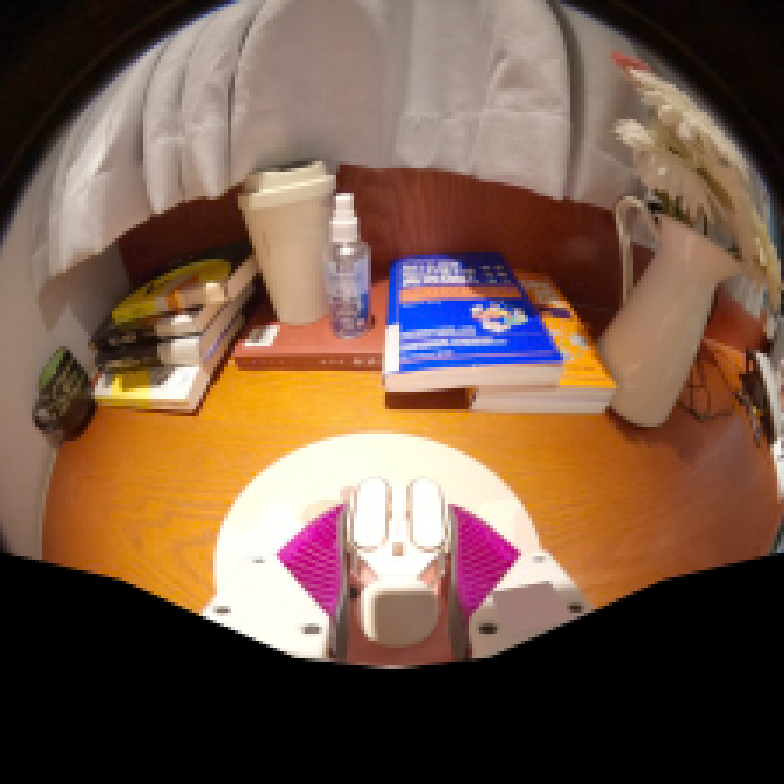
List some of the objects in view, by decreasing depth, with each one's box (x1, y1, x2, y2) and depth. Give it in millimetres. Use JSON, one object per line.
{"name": "red book", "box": [231, 280, 388, 371], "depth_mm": 292}
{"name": "blue book", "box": [382, 252, 564, 392], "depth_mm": 263}
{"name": "yellow and black book", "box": [112, 242, 259, 326], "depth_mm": 256}
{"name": "orange book", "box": [472, 273, 616, 413], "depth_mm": 236}
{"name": "clear spray bottle", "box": [326, 192, 371, 340], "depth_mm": 234}
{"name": "white round placemat", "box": [214, 434, 539, 592], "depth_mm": 219}
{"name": "white travel cup", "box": [238, 161, 336, 326], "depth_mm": 209}

